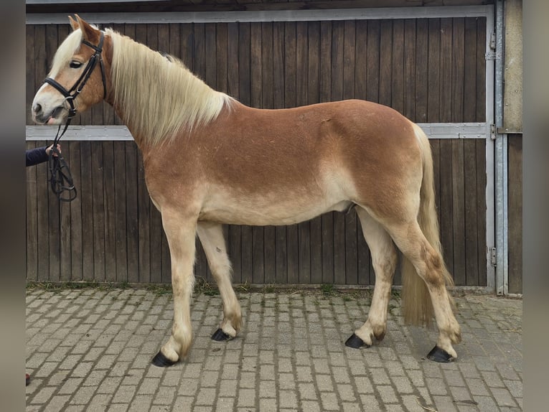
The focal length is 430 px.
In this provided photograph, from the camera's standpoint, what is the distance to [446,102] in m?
4.74

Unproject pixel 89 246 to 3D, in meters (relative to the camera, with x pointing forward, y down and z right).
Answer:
(5.09, 0.48, -2.18)

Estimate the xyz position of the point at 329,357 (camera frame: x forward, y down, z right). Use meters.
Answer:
(3.31, 1.16, 0.42)

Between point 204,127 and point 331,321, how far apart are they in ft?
7.05

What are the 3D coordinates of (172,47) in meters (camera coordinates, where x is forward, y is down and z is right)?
(4.89, -1.79, -1.15)

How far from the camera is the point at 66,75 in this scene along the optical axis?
3049 millimetres

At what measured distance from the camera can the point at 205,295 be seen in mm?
4843

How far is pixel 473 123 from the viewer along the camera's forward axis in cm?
471

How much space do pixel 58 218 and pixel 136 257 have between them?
1.03 meters

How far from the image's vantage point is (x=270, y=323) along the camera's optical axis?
404 centimetres

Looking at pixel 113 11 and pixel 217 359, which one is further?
pixel 113 11

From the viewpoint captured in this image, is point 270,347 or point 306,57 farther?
point 306,57

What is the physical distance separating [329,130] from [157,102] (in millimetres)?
1307

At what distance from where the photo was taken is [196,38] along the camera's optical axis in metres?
4.86

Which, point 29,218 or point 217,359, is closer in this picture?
point 217,359

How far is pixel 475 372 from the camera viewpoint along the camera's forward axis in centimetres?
307

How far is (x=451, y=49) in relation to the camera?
15.4 feet

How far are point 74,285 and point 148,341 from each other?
1.91 metres

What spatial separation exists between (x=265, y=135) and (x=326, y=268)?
7.14 feet

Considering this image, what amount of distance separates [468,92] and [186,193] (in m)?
3.35

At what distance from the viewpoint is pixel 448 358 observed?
10.6ft
